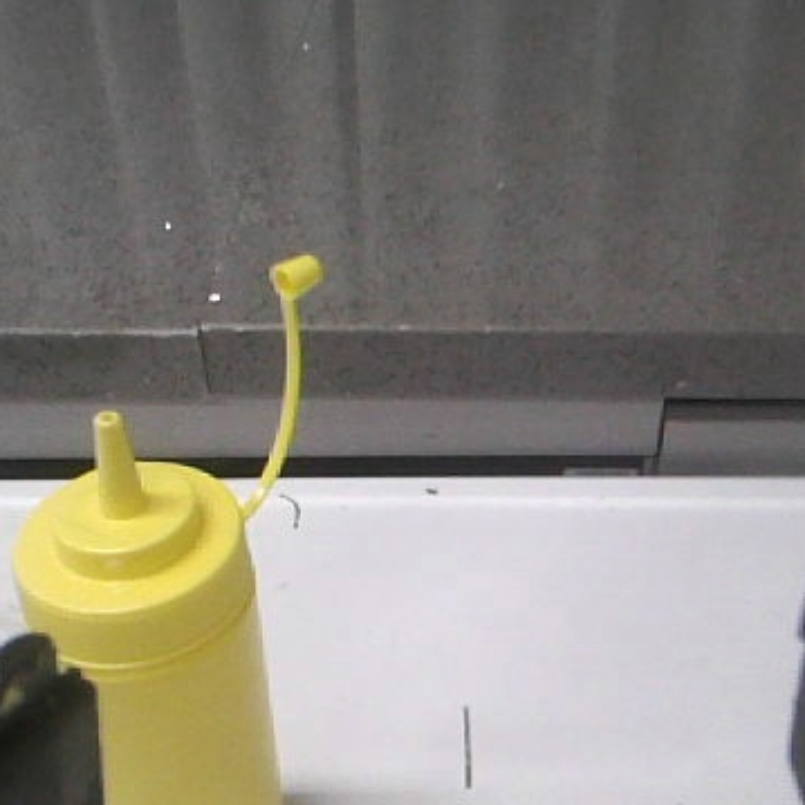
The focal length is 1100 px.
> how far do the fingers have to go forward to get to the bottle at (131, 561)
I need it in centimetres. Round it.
15 cm more.
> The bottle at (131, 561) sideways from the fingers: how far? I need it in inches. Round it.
Roughly 3 in left for the bottle at (131, 561).
